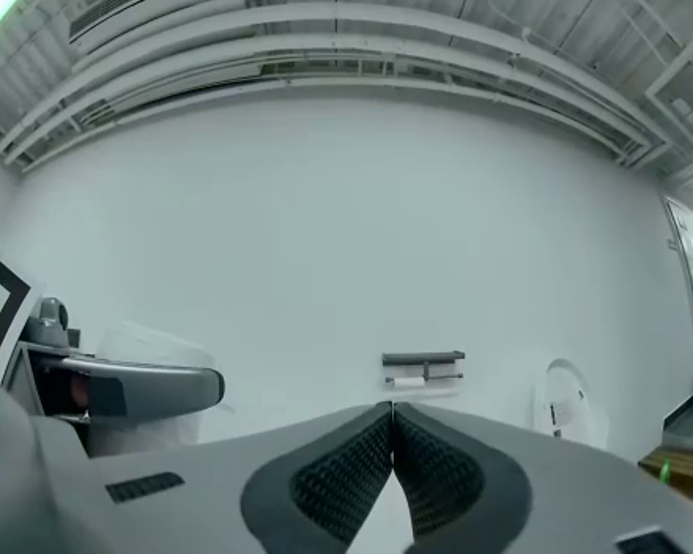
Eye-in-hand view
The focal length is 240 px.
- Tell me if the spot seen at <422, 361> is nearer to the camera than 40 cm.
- no
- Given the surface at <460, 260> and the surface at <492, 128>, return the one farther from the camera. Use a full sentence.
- Given the surface at <460, 260> and the surface at <492, 128>, the farther one from the lens is the surface at <492, 128>.
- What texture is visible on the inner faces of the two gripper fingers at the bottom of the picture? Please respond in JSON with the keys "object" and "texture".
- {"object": "gripper fingers", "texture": "dark, grid-like textured surface"}
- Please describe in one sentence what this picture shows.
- The picture shows a wide-angle view over a closed gripper towards a plain wall, with a wall-mounted rail and roll, a rounded white fixture or panel to the right, a grey object to the left, and pipes or ducts along the ceiling.
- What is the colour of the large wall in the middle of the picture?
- The wall is white, with a slightly greenish-grey tint.
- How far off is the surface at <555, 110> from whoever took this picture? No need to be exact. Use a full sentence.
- The range from the camera to the surface at <555, 110> is 109 cm.
